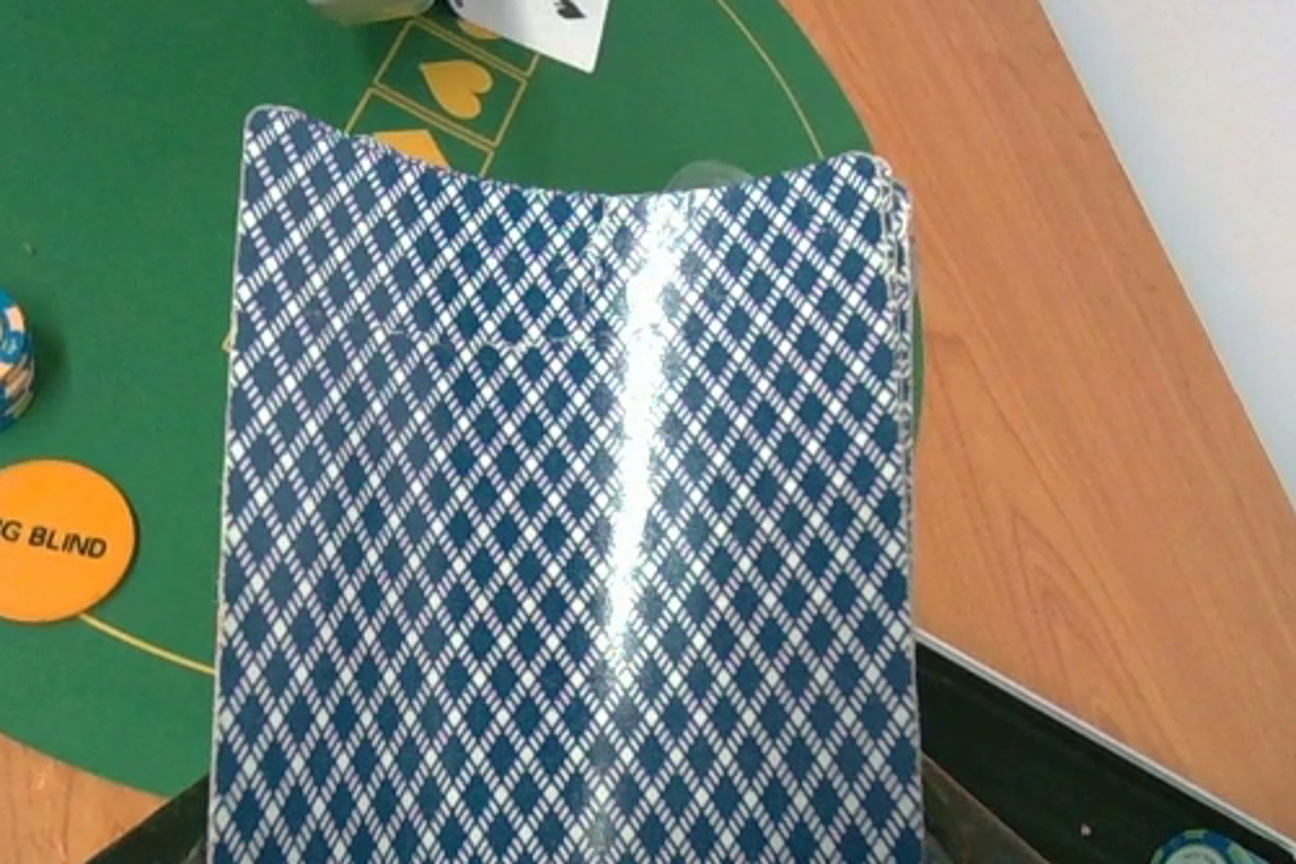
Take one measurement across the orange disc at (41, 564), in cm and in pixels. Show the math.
True span: about 4.8 cm
Edges: (41, 461), (41, 622)
Apparent span = 622 - 461 = 161 px
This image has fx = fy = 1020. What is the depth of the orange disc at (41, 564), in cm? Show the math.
Distance from the camera = focal length * true span / apparent span = 1020 * 4.8 / 161 = 30.4 cm
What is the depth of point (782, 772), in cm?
7.4
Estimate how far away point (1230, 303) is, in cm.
56.1
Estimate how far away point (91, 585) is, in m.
0.294
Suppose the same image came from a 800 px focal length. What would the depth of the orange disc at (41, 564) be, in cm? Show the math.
Distance from the camera = focal length * true span / apparent span = 800 * 4.8 / 161 = 23.9 cm
